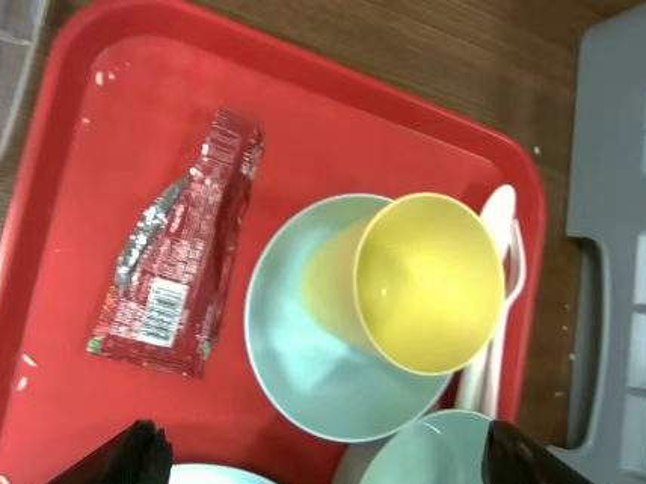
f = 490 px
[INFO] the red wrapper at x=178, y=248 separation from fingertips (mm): 168
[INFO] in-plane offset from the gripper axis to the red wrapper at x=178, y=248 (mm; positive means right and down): (-72, 23)
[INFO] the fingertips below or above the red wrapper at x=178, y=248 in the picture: below
